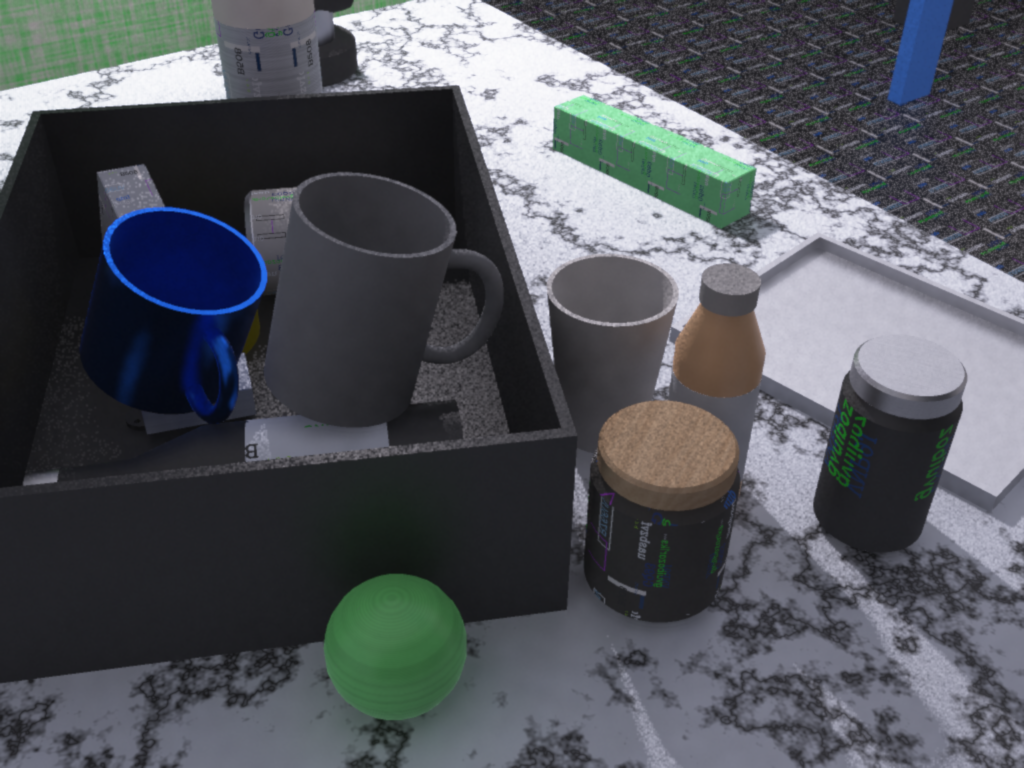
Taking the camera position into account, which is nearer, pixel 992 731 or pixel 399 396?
pixel 992 731

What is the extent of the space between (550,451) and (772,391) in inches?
10.30

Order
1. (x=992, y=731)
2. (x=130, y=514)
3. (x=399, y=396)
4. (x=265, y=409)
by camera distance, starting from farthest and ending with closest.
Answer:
(x=265, y=409)
(x=399, y=396)
(x=992, y=731)
(x=130, y=514)

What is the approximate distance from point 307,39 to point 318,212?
316 mm

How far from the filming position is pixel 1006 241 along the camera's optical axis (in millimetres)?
2410

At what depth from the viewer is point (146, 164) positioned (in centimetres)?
80.3

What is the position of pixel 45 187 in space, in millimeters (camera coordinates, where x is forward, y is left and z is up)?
(761, 321, 135)

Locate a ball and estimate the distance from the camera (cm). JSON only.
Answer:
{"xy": [395, 646], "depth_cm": 48.4}

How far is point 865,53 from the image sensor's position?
325.4 cm

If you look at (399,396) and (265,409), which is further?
(265,409)

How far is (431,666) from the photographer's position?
0.490m

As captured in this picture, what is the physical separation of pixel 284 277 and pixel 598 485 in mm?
188

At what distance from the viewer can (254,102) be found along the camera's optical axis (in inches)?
31.04

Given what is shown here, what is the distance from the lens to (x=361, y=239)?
0.606m

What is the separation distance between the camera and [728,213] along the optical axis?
88.5 cm

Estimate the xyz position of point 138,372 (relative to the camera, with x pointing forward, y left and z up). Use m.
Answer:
(0.601, 0.203, 0.006)

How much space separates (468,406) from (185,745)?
27.5 cm

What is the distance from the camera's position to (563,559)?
55.3 centimetres
